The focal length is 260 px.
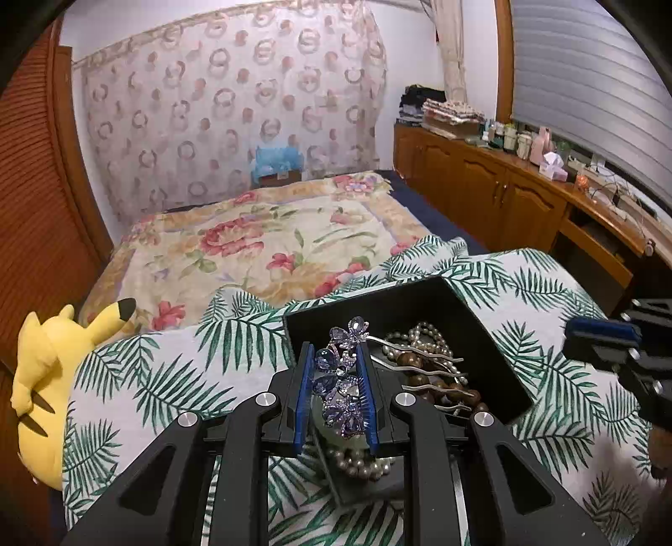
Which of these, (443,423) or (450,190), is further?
(450,190)

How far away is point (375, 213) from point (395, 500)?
3.262 feet

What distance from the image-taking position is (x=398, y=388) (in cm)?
8.7

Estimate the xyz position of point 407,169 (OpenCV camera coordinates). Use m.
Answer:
(0.580, -0.937, 1.882)

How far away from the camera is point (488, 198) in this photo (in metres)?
1.200

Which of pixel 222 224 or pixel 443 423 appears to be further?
pixel 222 224

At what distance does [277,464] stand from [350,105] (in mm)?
2073

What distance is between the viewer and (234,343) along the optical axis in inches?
8.66

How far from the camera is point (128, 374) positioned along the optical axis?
0.187 meters

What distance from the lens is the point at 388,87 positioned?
157.7cm

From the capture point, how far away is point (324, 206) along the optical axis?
1.076 metres

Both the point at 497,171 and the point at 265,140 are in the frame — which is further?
the point at 265,140

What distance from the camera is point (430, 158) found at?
1.568 m

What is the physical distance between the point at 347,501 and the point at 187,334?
20.8 cm

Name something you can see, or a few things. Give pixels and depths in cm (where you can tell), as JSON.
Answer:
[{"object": "floral bed", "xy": [273, 244], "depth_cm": 87.1}, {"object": "purple crystal flower hair comb", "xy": [342, 378], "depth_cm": 12.0}, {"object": "yellow plush toy", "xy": [46, 387]}, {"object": "black jewelry box", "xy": [424, 294], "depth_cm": 19.8}, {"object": "palm-leaf cloth", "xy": [168, 378], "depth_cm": 19.0}]

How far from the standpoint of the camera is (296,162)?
1719 mm

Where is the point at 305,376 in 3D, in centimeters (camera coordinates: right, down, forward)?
(-1.2, 3.6, 9.7)

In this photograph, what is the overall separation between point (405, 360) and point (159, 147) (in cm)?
202.6
